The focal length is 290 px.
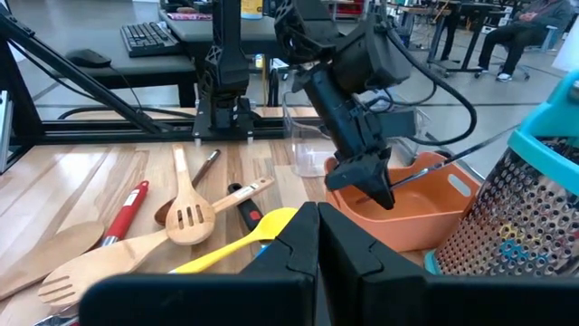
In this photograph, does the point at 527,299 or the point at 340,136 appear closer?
the point at 527,299

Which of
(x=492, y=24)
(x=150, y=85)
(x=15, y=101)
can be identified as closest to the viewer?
(x=15, y=101)

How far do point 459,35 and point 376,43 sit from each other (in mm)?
5521

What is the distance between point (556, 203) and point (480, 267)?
0.322 feet

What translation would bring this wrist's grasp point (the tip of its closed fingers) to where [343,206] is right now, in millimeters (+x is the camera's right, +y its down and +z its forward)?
(55, 32, 249)

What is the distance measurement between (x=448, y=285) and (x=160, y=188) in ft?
1.640

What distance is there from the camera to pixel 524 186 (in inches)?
9.56

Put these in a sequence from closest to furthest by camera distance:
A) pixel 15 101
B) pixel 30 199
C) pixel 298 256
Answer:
1. pixel 298 256
2. pixel 30 199
3. pixel 15 101

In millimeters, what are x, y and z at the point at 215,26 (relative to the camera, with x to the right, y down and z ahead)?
(-130, -242, 514)

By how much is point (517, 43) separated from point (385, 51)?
5.008 metres

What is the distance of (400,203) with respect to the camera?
0.478 metres

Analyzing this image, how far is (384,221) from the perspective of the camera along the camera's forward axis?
0.335m

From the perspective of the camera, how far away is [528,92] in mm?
3998

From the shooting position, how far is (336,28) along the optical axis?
1.235ft

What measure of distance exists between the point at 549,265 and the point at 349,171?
0.596 ft

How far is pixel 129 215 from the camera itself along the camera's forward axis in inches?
15.95

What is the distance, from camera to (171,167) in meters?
0.533

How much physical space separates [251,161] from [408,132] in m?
0.303

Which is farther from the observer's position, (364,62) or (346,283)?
(364,62)

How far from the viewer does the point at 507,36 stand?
4038 mm

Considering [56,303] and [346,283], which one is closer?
[346,283]

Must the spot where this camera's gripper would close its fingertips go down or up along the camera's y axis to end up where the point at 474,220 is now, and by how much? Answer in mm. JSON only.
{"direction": "down", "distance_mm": 39}

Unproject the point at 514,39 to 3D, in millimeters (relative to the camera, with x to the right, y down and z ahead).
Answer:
(3070, -1710, 3991)

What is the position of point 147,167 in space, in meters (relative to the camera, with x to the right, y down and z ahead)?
(-0.255, 0.006, 0.526)

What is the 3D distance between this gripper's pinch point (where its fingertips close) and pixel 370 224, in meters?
0.246

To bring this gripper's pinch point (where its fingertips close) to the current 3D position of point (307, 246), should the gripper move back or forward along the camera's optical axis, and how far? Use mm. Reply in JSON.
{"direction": "back", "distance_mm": 39}

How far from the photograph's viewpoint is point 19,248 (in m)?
0.363
